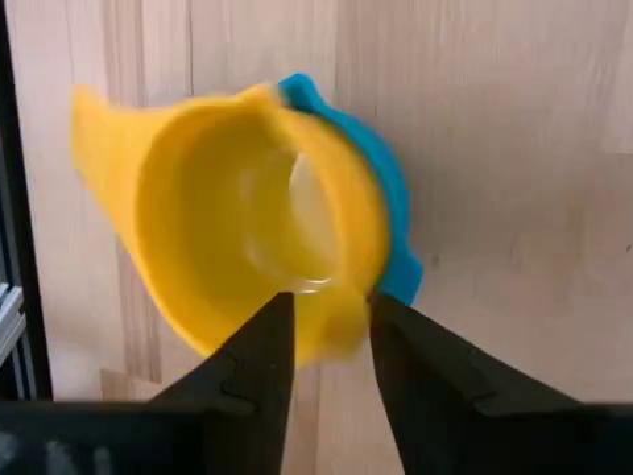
From the lens, pixel (36,180) is about 235 millimetres away.
From the lens, pixel (178,141) is about 138 millimetres away.
From the lens, pixel (355,166) is about 117 millimetres away.
From the lens, pixel (582,180) is about 149 millimetres away.
From the lens, pixel (85,376) is about 258 millimetres away.
From the lens, pixel (281,294) is about 103 millimetres away.
